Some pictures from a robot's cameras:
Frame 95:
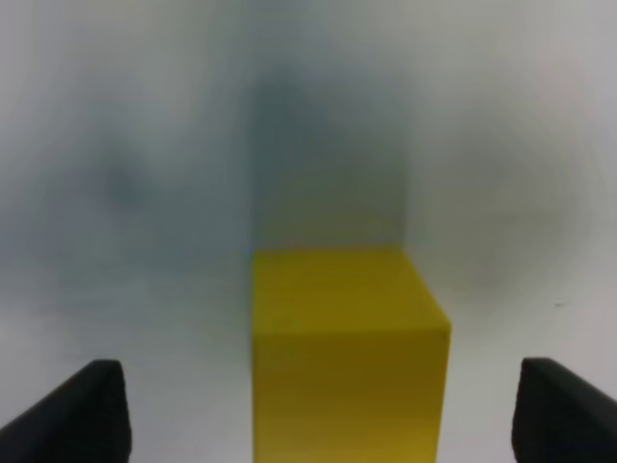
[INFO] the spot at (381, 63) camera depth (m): 0.11
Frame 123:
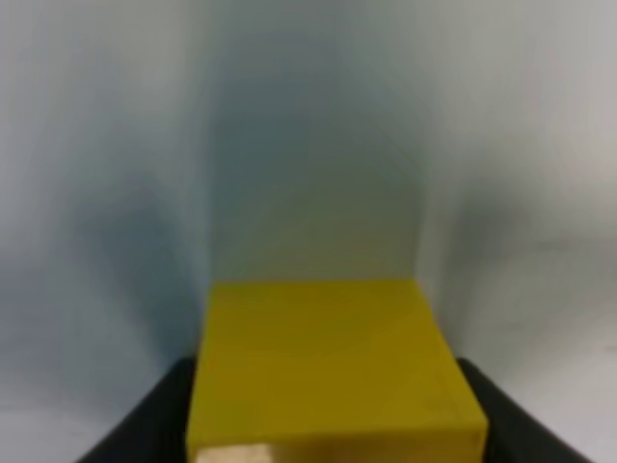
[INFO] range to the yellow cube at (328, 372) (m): 0.09
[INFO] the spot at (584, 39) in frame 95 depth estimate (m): 0.11
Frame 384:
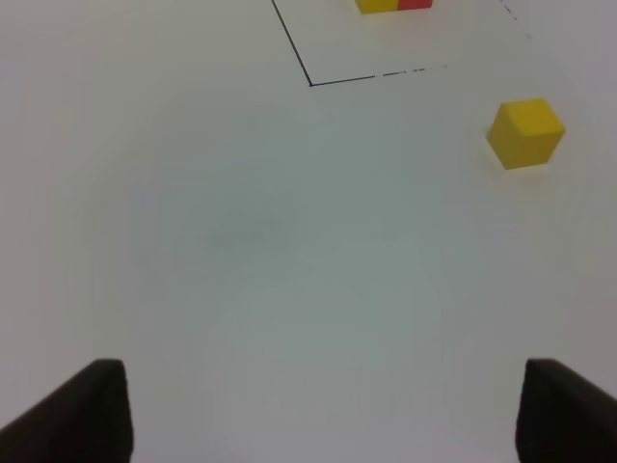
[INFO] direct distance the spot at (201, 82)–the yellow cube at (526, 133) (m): 0.25
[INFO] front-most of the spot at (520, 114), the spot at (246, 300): spot at (246, 300)
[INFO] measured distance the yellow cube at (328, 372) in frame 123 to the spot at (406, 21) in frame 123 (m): 0.05
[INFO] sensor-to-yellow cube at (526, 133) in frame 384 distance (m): 0.42
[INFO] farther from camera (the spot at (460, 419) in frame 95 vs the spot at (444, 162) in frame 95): spot at (460, 419) in frame 95
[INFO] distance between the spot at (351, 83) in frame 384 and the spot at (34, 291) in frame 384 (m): 0.29
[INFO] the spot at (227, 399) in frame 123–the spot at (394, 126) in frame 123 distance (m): 0.05
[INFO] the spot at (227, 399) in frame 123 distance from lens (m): 0.09
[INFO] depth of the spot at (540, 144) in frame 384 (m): 0.42
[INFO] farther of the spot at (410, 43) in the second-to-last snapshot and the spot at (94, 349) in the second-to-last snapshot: spot at (94, 349) in the second-to-last snapshot
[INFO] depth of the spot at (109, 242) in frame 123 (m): 0.10
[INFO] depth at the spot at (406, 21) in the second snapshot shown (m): 0.09
